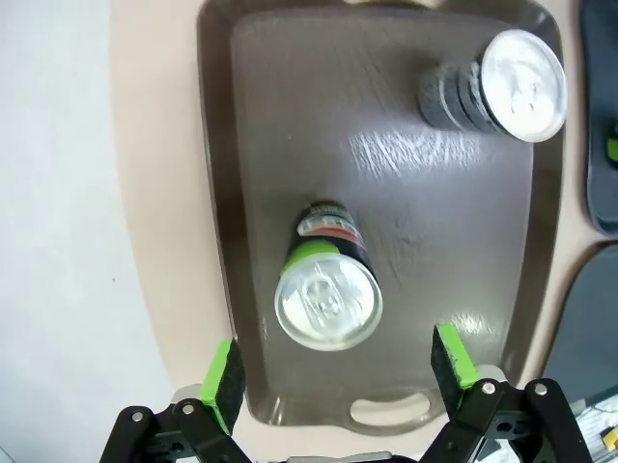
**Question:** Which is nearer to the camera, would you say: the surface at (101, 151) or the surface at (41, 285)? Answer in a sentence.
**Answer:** Measured from the camera, the closer of the surface at (101, 151) and the surface at (41, 285) is the surface at (101, 151).

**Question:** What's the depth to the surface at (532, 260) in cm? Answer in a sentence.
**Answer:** The camera is separated from the surface at (532, 260) by 28.2 cm.

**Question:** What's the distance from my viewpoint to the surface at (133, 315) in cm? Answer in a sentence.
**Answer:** Measured from the camera, the surface at (133, 315) is 31.6 cm away.

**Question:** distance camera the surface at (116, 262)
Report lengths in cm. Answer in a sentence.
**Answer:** The z-distance from the camera to the surface at (116, 262) is 29.6 cm.

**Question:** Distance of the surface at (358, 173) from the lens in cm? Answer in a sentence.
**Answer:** The z-distance from the camera to the surface at (358, 173) is 26.4 cm.

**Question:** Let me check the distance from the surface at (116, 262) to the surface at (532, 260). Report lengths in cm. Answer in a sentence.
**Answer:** distance from the surface at (116, 262) to the surface at (532, 260) is roughly 39.2 cm

